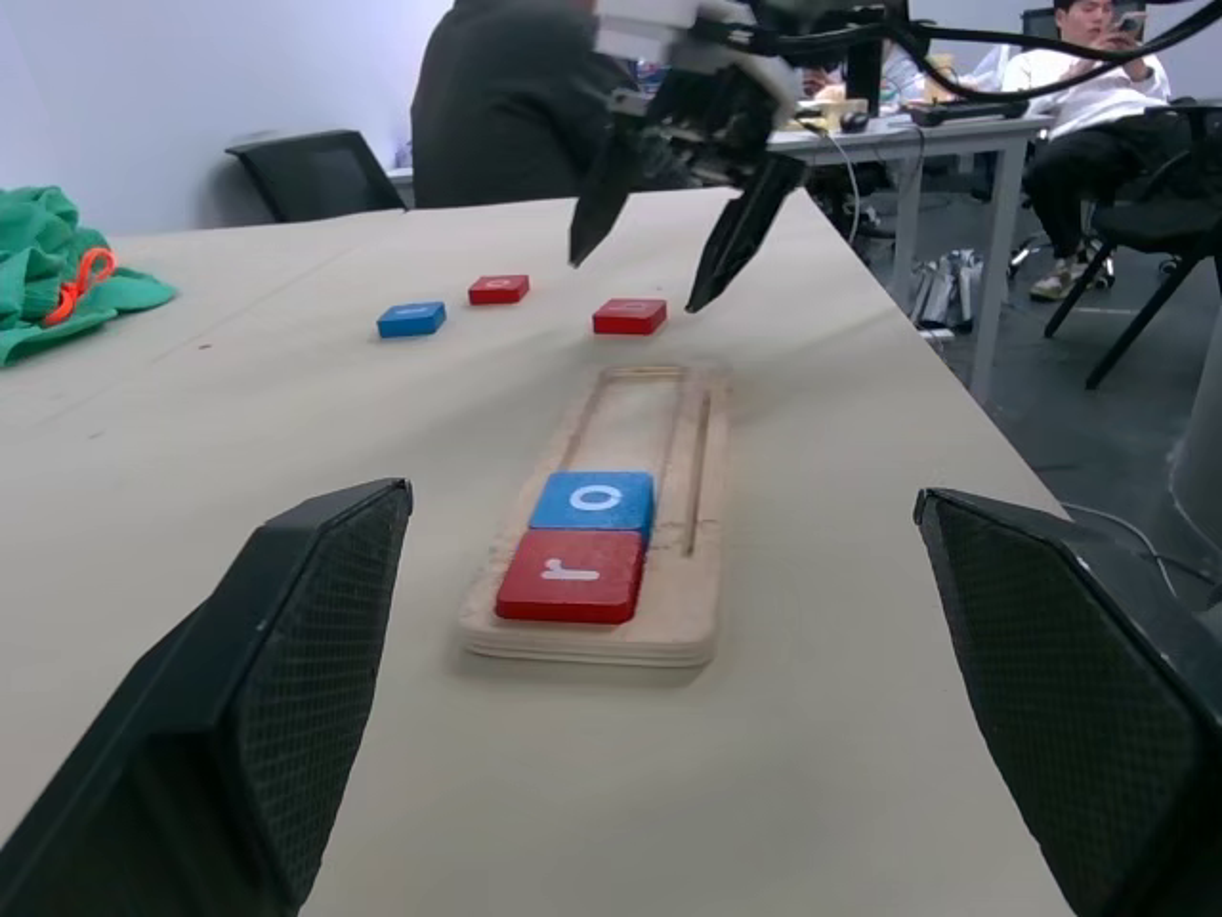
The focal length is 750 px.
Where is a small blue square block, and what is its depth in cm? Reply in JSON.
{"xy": [413, 319], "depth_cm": 39.5}
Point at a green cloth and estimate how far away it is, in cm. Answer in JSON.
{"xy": [44, 239], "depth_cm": 46.8}
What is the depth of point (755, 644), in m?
0.17
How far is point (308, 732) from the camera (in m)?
0.07
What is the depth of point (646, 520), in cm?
19.1
